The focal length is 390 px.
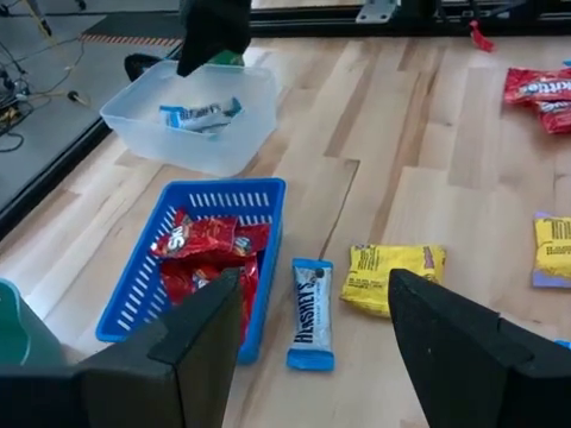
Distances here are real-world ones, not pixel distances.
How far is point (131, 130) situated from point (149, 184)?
0.215 feet

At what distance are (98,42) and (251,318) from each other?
12.406ft

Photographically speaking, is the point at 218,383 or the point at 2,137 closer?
the point at 218,383

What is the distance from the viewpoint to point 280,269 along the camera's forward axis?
1.100ft

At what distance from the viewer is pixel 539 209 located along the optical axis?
0.327 meters

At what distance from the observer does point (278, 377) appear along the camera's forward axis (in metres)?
0.273

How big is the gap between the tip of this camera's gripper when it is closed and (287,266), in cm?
22.8

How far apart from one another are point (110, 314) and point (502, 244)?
30.6 centimetres

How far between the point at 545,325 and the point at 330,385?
15.4 cm

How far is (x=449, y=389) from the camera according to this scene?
75mm

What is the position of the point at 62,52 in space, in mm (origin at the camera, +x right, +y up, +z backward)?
(-1918, 1384, -3273)

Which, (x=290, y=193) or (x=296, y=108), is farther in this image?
(x=296, y=108)

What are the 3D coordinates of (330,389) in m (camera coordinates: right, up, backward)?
(0.030, -0.120, -0.261)

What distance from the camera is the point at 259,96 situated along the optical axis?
418mm

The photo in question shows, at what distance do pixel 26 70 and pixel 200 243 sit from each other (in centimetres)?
371.3

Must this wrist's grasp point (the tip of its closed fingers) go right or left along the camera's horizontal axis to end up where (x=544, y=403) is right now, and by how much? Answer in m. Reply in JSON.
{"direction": "right", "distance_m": 0.026}

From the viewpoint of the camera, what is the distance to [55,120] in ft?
8.115

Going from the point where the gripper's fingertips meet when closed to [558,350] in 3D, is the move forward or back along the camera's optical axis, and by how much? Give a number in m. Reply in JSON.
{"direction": "back", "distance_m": 0.047}

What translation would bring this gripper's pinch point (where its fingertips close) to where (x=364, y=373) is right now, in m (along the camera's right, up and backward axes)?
(0.045, -0.090, -0.155)

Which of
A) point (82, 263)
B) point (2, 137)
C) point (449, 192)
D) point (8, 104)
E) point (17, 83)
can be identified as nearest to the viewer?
point (449, 192)

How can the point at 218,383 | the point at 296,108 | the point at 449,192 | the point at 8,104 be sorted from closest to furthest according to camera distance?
the point at 218,383 < the point at 449,192 < the point at 296,108 < the point at 8,104

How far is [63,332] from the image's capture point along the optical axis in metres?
0.331

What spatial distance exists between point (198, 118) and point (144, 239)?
0.229m

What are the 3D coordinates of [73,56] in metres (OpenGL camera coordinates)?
(-1.769, 1.311, -3.172)

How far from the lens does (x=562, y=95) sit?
0.398 meters

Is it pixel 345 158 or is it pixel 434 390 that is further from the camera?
pixel 345 158

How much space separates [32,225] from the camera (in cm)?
43.6
